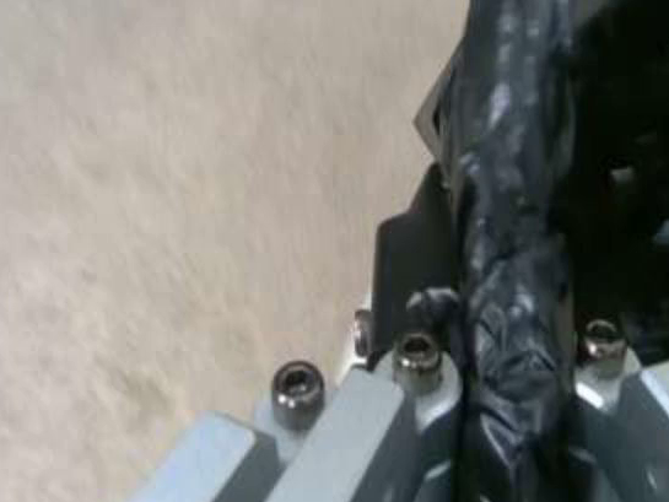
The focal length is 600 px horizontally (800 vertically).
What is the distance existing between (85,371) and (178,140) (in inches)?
5.30

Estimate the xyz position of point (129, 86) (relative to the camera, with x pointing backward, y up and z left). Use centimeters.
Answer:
(-47.0, 9.5, 15.5)

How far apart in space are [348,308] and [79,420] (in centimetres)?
17.2

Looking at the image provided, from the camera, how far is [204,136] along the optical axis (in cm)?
44.8

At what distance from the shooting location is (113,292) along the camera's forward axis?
1.357 feet

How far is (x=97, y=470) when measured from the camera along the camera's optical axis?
0.377 metres

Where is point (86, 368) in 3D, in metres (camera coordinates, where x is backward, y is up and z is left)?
(-0.399, -0.055, 0.154)

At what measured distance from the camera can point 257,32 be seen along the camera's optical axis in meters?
0.476

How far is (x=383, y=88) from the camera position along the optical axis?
0.445m

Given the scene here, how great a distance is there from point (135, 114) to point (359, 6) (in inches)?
7.17

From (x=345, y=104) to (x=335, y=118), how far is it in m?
0.011

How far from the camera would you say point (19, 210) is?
1.449 ft

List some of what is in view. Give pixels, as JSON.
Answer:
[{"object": "black liner", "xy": [516, 282]}]

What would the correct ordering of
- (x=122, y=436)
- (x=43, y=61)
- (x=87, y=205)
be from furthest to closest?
(x=43, y=61) → (x=87, y=205) → (x=122, y=436)

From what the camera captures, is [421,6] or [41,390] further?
[421,6]

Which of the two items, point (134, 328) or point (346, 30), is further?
point (346, 30)

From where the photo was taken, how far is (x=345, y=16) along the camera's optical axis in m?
0.471

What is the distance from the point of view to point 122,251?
1.389ft
